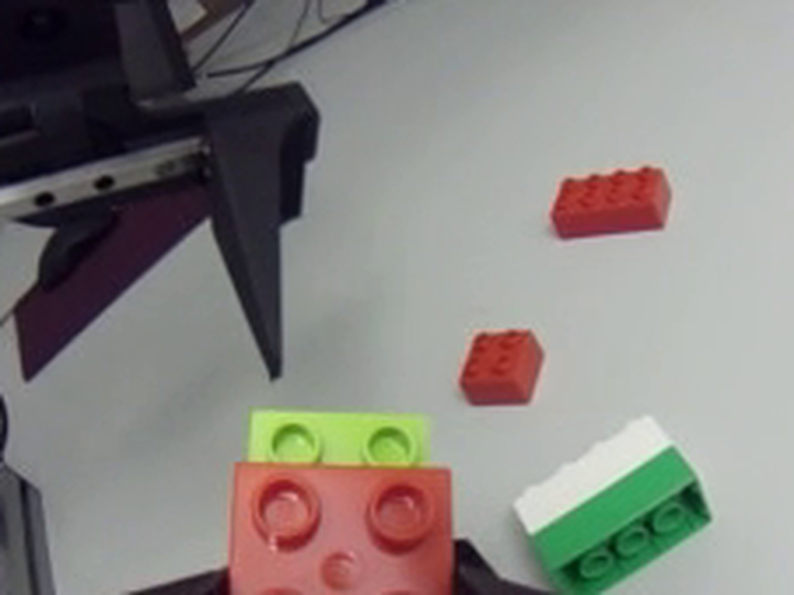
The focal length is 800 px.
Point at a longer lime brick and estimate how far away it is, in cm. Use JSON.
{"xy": [337, 439], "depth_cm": 13.9}
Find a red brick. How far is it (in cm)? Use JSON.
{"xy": [341, 575], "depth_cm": 11.1}
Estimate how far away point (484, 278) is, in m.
0.457
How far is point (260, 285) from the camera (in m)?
0.216
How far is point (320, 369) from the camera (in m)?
0.488
